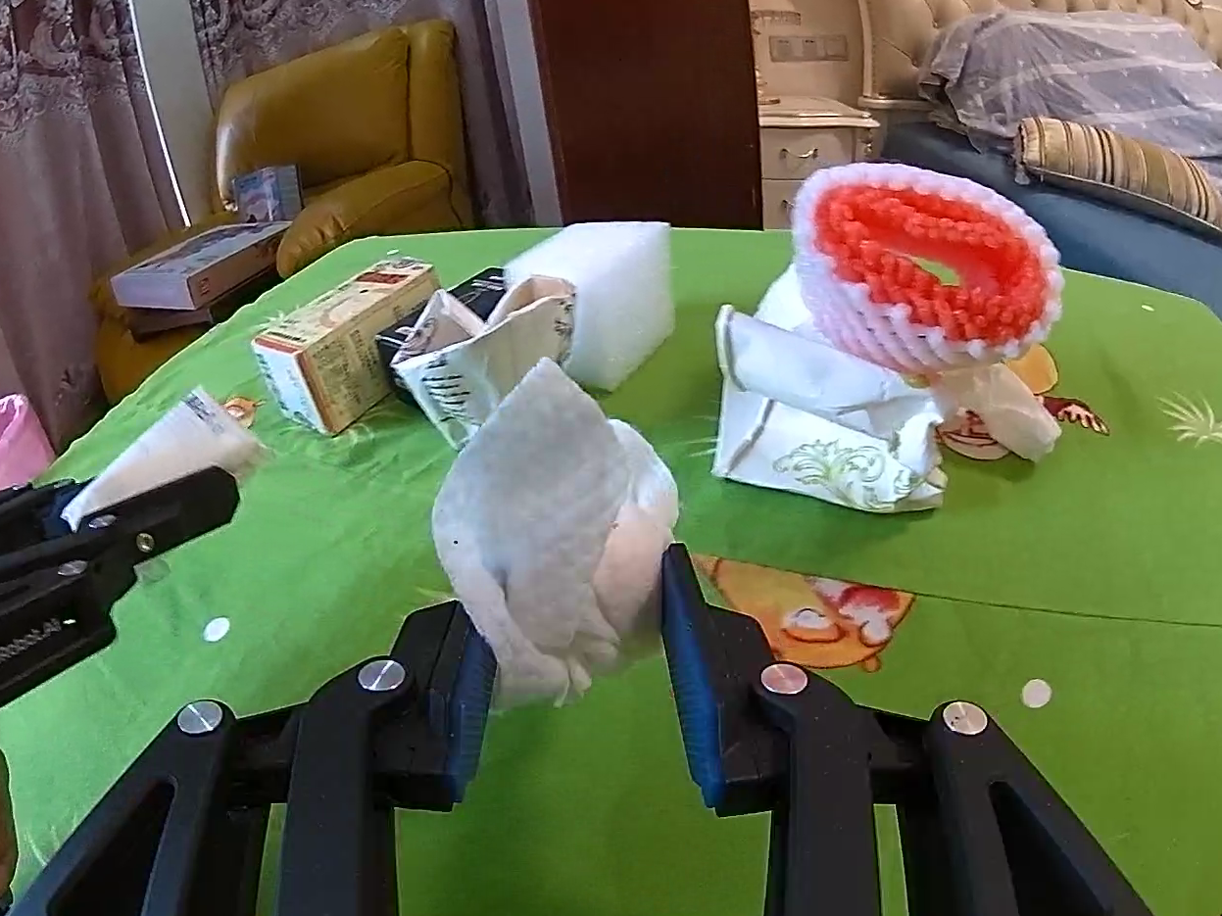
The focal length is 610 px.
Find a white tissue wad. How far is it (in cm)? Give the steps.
Pixel: (556, 513)
Edges: (451, 471), (651, 639)
Size in the image = √((651 - 451)² + (639 - 471)²) = 261 px
Physical size ≈ 4.7 cm
Depth = focal length · physical size / size in the image = 610 · 4.7 / 261 = 11.0 cm
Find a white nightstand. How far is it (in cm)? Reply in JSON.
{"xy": [806, 133], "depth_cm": 139.6}
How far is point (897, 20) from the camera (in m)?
1.335
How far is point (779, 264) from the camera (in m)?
0.369
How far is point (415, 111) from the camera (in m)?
1.434
